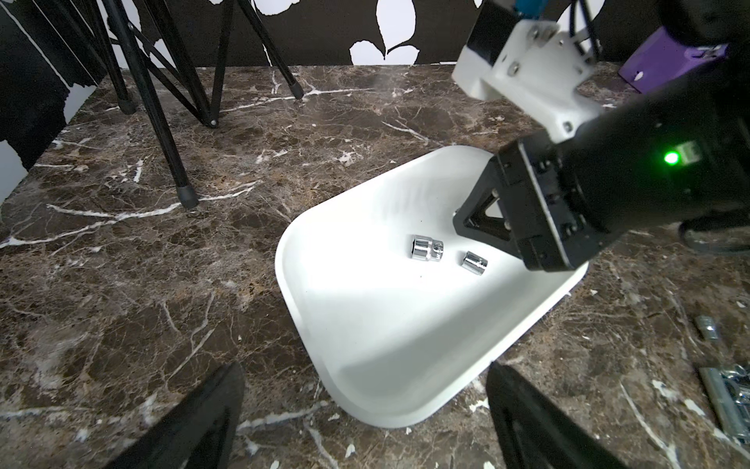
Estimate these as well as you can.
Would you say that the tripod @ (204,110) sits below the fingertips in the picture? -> No.
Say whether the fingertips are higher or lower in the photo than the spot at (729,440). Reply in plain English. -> The fingertips are higher in the photo.
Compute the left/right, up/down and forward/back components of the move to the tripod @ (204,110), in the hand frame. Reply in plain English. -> To get to the tripod @ (204,110): 8.6 inches left, 2.4 inches up and 12.6 inches forward.
